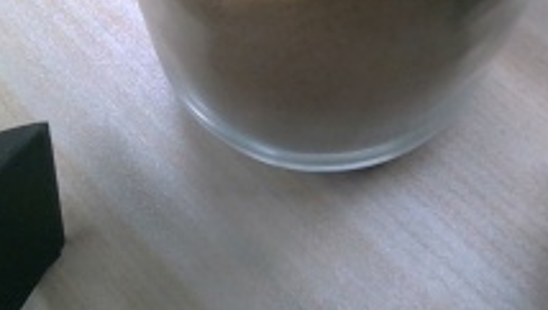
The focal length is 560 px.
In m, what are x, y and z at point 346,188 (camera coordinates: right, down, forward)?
(0.018, 0.008, 0.138)

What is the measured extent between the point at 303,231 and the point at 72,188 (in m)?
0.057

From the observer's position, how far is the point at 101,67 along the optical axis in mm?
152

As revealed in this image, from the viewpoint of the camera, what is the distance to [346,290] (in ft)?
0.421

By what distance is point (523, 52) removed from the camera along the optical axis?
154mm

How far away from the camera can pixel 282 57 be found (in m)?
0.090

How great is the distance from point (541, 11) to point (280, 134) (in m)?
0.095

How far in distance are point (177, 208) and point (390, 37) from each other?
0.240ft

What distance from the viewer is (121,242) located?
13.2 cm

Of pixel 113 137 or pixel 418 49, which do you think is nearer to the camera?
pixel 418 49

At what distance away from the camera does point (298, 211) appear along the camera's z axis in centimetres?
13.6

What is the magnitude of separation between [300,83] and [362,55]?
0.013 m

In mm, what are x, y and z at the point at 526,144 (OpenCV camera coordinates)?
(65, -3, 142)

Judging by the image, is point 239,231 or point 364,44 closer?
point 364,44

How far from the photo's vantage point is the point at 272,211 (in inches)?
5.34

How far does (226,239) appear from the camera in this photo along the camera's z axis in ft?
0.436

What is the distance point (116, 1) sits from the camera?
16.0 centimetres

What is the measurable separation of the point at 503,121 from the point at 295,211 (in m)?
0.060

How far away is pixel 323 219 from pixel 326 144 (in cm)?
2.3

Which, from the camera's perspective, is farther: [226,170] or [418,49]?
[226,170]

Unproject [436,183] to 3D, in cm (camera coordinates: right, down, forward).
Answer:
(4.0, 0.7, 13.8)
